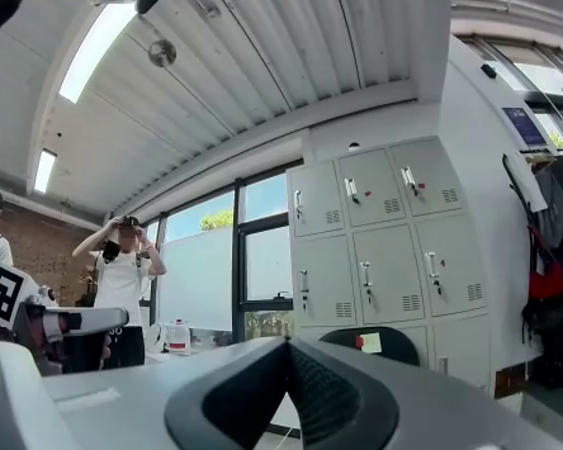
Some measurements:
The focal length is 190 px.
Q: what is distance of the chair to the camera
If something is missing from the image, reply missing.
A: 61 centimeters
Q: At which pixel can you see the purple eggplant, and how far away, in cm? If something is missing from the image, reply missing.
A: missing
